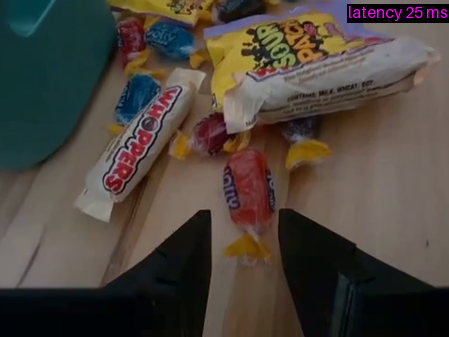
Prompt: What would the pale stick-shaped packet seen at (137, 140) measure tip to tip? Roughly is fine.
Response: 81 mm

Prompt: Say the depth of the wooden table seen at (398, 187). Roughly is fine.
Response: 114 mm

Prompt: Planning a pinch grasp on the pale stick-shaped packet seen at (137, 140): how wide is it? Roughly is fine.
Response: 19 mm

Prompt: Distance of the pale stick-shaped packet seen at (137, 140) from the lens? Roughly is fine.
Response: 131 mm

